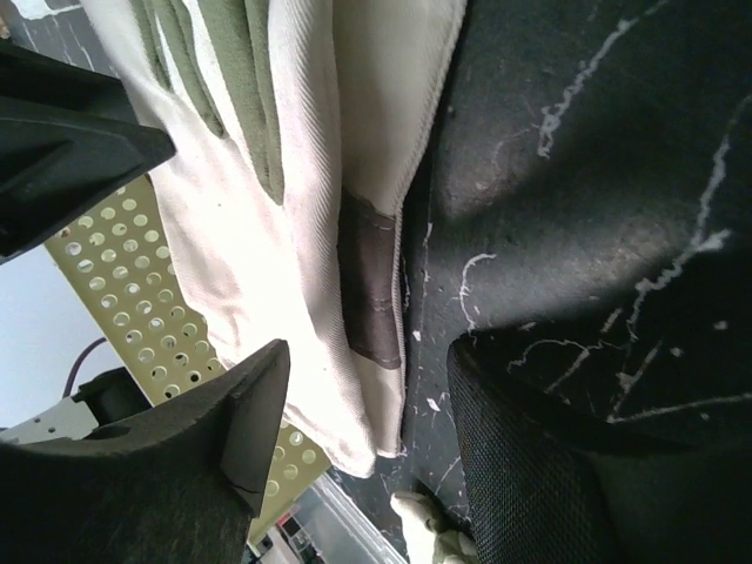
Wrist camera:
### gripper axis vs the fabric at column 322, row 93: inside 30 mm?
no

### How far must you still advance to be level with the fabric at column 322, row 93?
The fabric at column 322, row 93 is 12 mm ahead.

